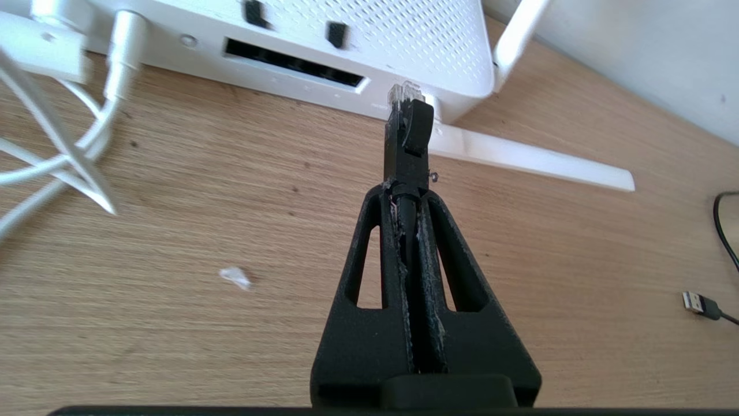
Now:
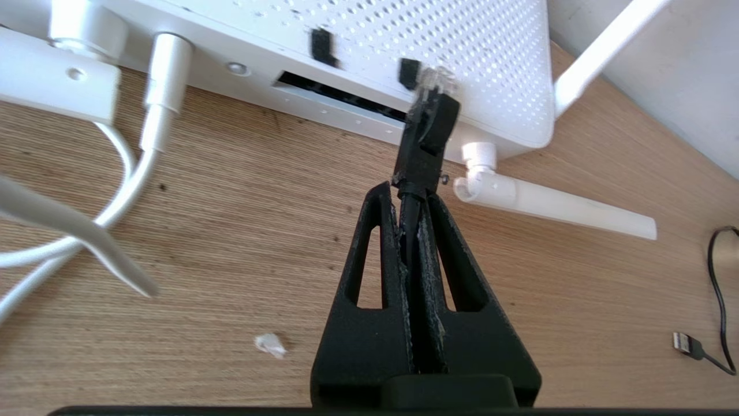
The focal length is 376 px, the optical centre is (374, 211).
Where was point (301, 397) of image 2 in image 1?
[267, 326]
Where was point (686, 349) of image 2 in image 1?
[698, 308]
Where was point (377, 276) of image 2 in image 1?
[345, 231]
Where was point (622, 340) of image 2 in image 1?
[619, 296]
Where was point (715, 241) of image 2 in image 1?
[719, 204]
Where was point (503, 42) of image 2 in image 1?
[431, 9]
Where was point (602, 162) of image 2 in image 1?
[573, 128]
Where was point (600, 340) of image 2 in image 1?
[594, 295]
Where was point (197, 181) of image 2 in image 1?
[164, 140]
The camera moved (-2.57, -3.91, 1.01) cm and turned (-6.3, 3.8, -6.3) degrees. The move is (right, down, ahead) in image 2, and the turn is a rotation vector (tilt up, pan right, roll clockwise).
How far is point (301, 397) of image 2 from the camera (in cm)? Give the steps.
Match in image 1: (267, 326)
Lens distortion: small
Without the rotation = (267, 326) rotated by (6.3, -3.8, 6.3) degrees = (233, 271)
Parallax in y = 271 − 397 = -126 px
Pixels from centre = 271 − 211 = 60 px
Depth = (focal length × move down − pixels from centre × move ahead) / parallax = (376 × (-3.91) − 60 × 1.01) / (-126) = (-1470.16 − 60.6) / (-126) = -1530.76 / (-126) = 12.1 cm
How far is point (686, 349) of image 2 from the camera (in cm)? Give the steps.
Match in image 1: (698, 308)
Lens distortion: small
Without the rotation = (698, 308) rotated by (6.3, -3.8, 6.3) degrees = (640, 292)
Parallax in y = 292 − 349 = -57 px
Pixels from centre = 292 − 211 = 81 px
Depth = (focal length × move down − pixels from centre × move ahead) / parallax = (376 × (-3.91) − 81 × 1.01) / (-57) = (-1470.16 − 81.81) / (-57) = -1551.97 / (-57) = 27.2 cm
